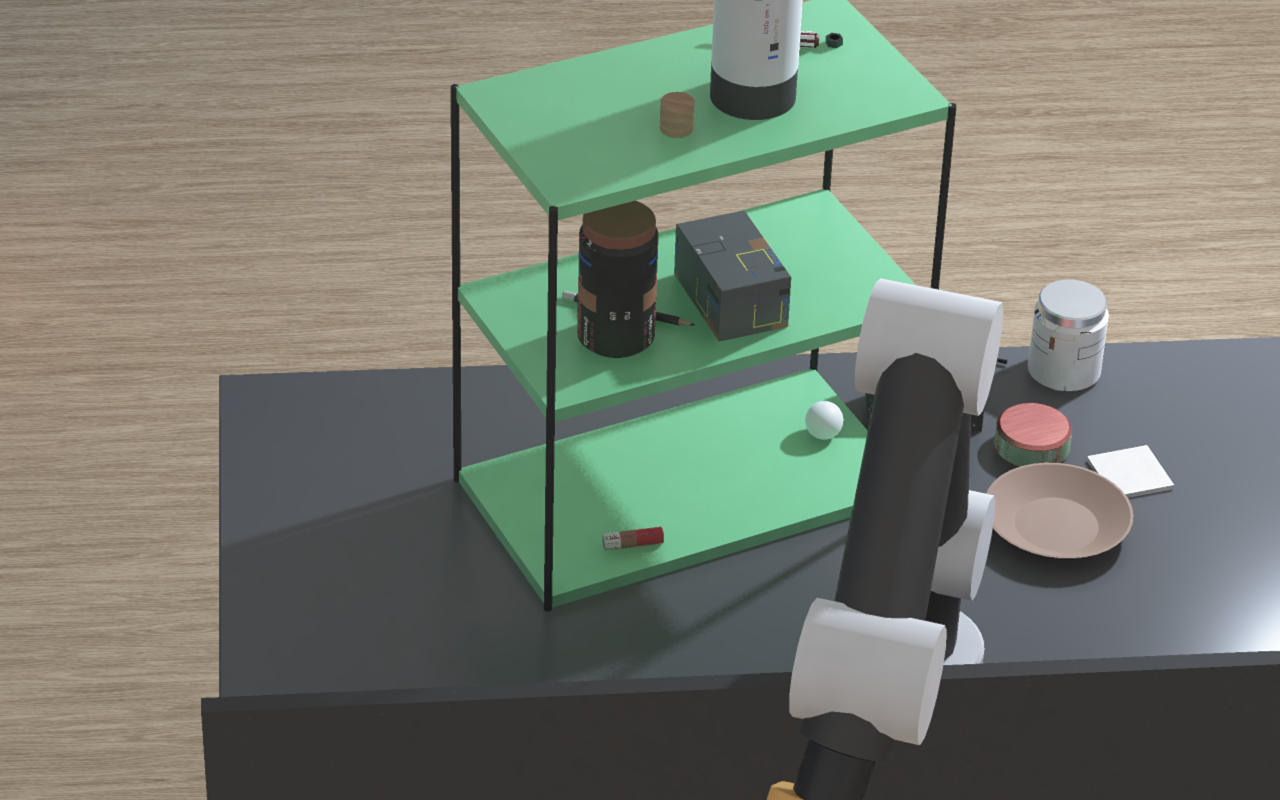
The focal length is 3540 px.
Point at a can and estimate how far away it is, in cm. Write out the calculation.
Position in the image: (1032, 435)
Opposite edges: (995, 435), (1071, 435)
Apparent size = 1071 - 995 = 76 px
True size ≈ 8.5 cm
Distance = focal length · true size / apparent size = 3540 · 8.5 / 76 = 395.9 cm
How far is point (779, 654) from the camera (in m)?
3.706
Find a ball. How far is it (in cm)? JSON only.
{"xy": [824, 420], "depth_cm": 393.9}
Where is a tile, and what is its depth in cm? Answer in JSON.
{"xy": [1132, 471], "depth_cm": 395.2}
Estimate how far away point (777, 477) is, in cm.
391.2
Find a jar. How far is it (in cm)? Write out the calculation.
Position in the image: (617, 280)
Opposite edges: (615, 357), (619, 205)
Apparent size = √((619 - 615)² + (357 - 205)²) = 152 px
True size ≈ 16.1 cm
Distance = focal length · true size / apparent size = 3540 · 16.1 / 152 = 375.0 cm
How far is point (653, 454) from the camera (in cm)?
393.8
